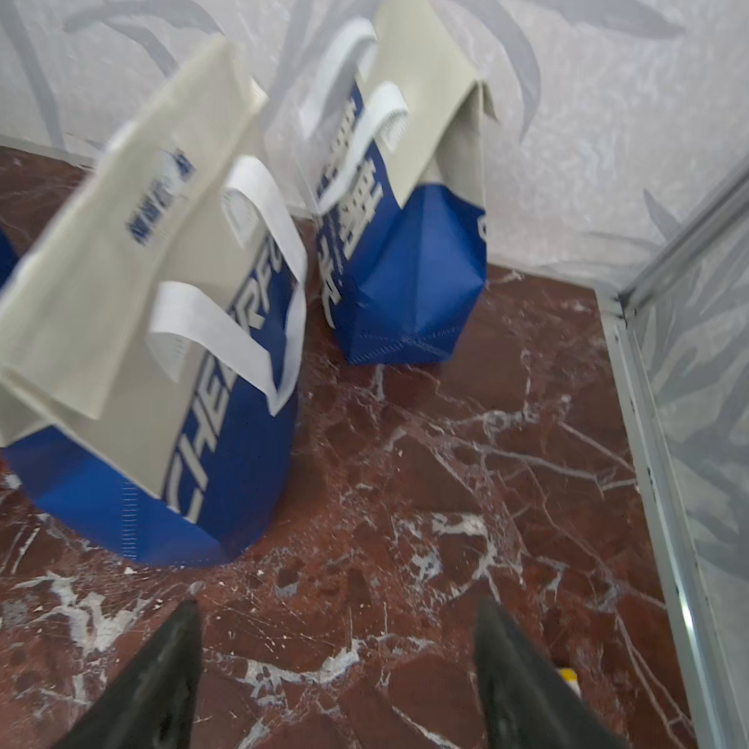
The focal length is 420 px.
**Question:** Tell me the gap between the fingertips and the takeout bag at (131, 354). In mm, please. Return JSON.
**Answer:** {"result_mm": 117}

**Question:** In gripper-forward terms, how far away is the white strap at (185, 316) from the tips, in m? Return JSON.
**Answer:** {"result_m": 0.104}

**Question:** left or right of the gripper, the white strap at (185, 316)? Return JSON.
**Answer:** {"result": "left"}

